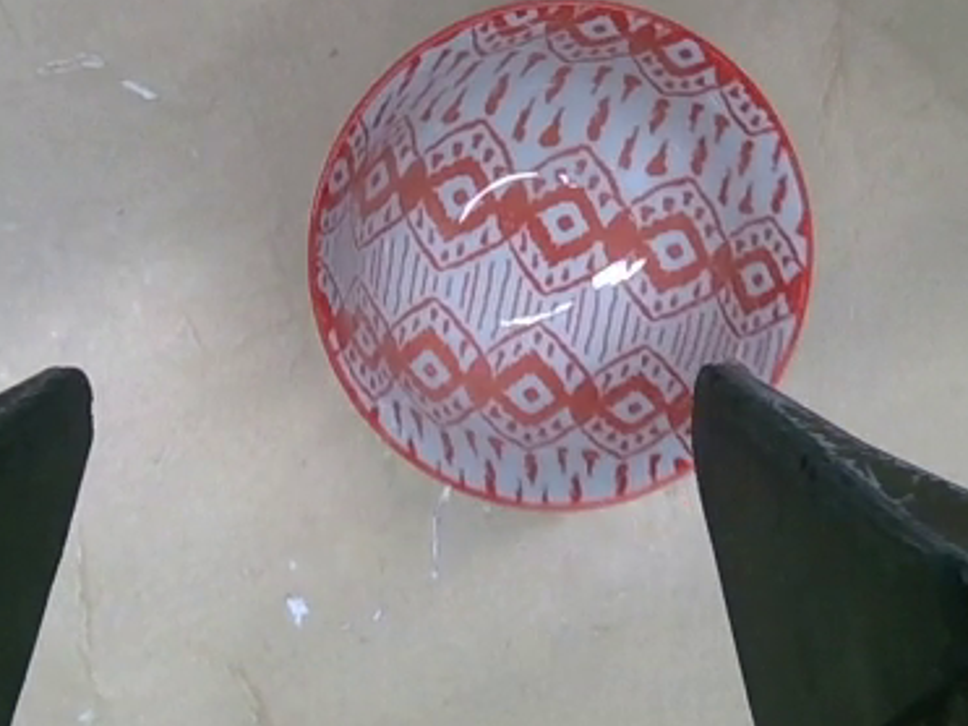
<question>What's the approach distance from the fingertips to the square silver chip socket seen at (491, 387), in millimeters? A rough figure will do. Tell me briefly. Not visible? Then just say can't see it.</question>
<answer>can't see it</answer>
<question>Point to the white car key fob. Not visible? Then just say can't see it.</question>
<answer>can't see it</answer>
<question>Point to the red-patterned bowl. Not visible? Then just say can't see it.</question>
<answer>(559, 249)</answer>
